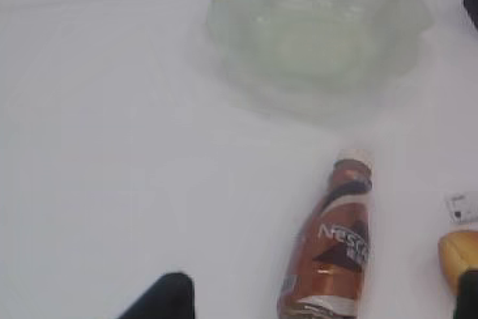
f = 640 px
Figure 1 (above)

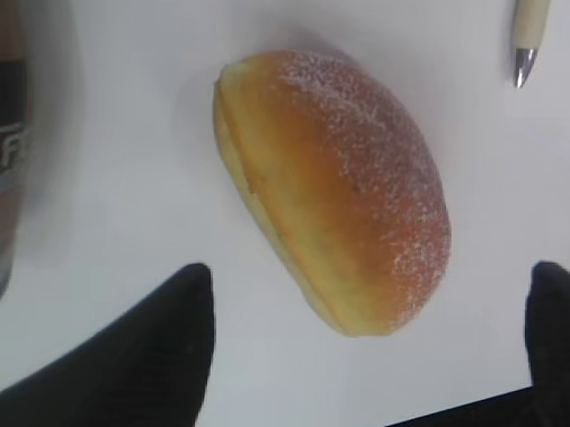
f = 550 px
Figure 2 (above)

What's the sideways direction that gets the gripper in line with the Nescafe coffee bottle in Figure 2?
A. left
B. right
A
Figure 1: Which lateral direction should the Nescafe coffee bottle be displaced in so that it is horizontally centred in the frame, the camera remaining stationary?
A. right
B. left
B
